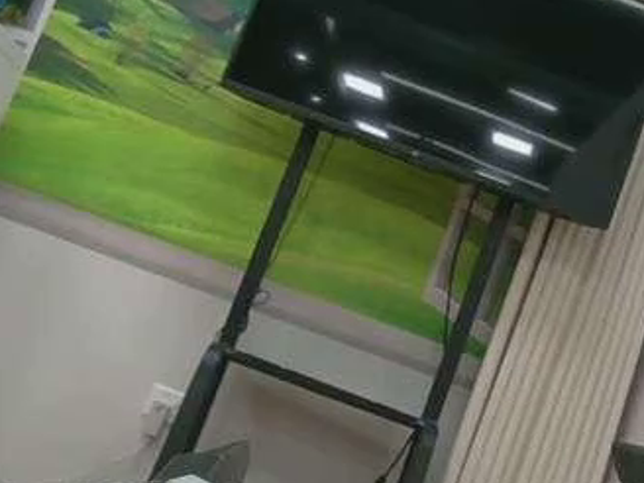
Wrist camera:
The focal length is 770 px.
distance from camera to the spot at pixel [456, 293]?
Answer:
196.5 centimetres.
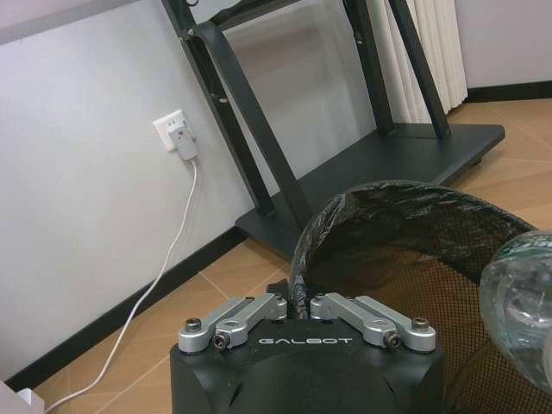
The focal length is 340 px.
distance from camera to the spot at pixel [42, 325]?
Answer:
81.8 centimetres.
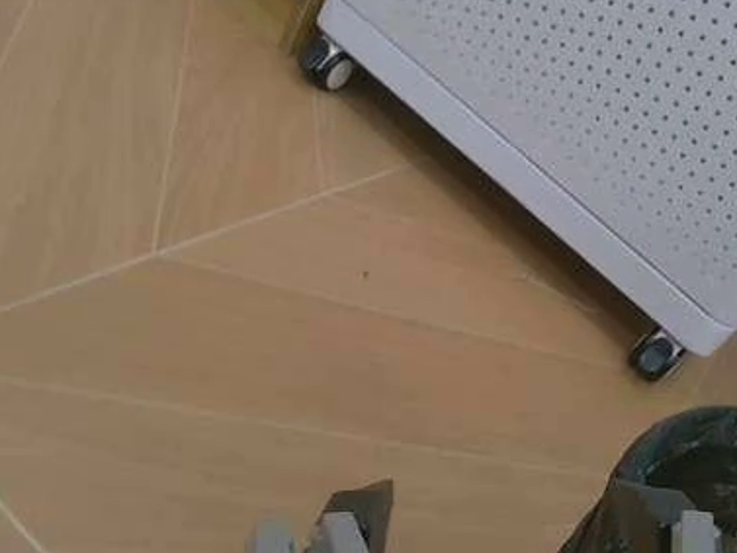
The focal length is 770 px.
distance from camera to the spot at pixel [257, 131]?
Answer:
78.2 centimetres.
